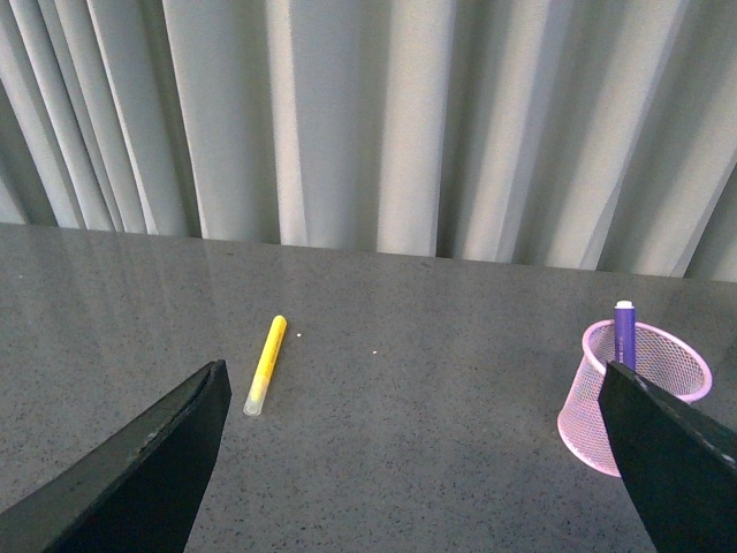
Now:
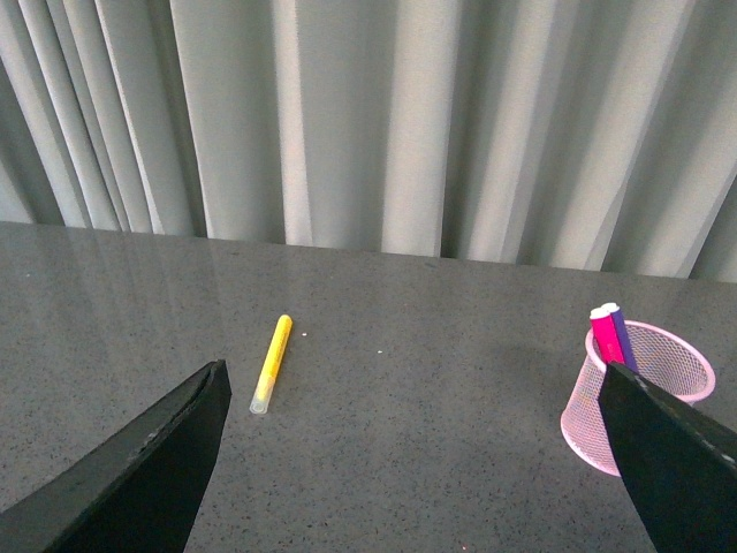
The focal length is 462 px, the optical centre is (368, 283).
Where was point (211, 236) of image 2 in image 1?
[205, 237]
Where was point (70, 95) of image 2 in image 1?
[63, 95]
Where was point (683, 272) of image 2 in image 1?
[678, 271]
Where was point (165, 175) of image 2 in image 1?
[159, 176]
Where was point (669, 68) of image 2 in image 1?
[663, 67]
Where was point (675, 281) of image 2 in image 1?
[670, 280]
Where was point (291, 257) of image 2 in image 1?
[286, 257]
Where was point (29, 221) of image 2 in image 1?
[21, 222]
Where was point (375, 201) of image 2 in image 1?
[371, 200]
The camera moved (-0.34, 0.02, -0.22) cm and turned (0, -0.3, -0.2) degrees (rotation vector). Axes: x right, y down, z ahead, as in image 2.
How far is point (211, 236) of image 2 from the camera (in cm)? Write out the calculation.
Same point in image 1: (205, 237)
Lens distortion: small
Without the rotation = (205, 237) rotated by (0, 0.3, 0.2) degrees = (208, 237)
Parallax in x = 208 - 211 = -3 px, too small to triangulate
Depth ≈ 68.9 cm
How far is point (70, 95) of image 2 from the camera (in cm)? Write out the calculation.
Same point in image 1: (63, 95)
Lens distortion: small
Without the rotation = (63, 95) rotated by (0, 0.3, 0.2) degrees = (67, 95)
Parallax in x = 67 - 70 = -3 px, too small to triangulate
Depth ≈ 58.5 cm
